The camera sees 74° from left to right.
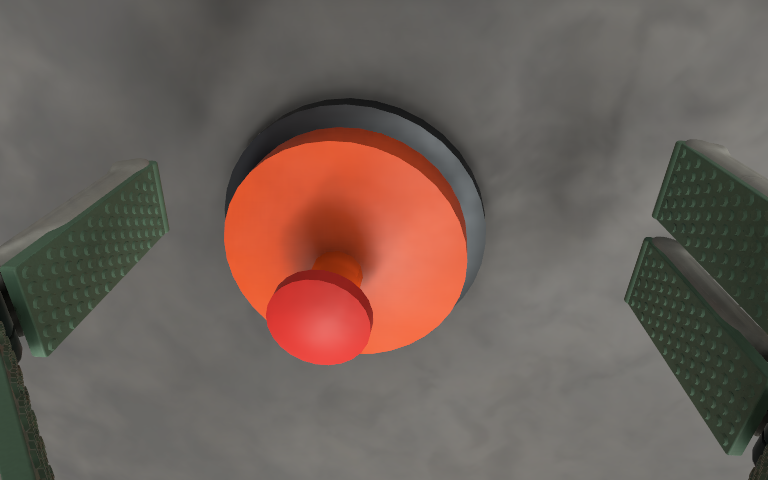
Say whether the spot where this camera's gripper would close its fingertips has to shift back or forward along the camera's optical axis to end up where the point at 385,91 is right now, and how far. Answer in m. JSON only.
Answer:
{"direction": "forward", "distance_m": 0.028}

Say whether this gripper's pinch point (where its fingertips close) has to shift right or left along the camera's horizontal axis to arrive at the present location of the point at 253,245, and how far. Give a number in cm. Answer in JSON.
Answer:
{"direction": "left", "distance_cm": 5.8}

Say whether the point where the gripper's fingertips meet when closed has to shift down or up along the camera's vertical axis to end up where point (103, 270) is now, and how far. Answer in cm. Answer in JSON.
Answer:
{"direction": "down", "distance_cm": 1.9}

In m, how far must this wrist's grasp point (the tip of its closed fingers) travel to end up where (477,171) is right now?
0.055

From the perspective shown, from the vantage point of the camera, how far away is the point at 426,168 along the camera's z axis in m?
0.194

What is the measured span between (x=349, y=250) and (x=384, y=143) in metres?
0.042

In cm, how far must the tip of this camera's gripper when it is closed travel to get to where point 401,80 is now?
5.8

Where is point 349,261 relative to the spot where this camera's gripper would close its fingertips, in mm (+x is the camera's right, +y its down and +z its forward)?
(-19, 18, 17)

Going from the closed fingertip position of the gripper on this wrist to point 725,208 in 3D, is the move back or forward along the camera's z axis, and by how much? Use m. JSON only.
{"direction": "back", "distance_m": 0.041}

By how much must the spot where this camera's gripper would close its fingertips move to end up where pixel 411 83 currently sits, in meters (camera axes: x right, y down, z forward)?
(0.004, -0.051, 0.026)

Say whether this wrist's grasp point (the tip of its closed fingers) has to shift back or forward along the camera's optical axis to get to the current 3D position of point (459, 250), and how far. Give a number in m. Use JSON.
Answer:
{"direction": "forward", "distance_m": 0.023}

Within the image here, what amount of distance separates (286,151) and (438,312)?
0.089 metres

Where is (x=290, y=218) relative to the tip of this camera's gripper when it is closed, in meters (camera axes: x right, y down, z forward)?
(-0.042, 0.002, 0.019)

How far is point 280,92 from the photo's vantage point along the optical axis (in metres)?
0.210

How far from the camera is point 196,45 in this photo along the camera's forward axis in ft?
0.672

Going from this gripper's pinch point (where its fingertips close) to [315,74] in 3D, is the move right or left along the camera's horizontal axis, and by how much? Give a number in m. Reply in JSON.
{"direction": "left", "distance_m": 0.034}

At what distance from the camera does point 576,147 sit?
205 mm

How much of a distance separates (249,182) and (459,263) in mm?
87

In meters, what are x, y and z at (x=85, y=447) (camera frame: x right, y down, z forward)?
(-0.200, 0.139, 0.345)

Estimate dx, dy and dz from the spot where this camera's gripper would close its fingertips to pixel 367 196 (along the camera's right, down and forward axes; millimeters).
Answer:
(-13, -6, 12)
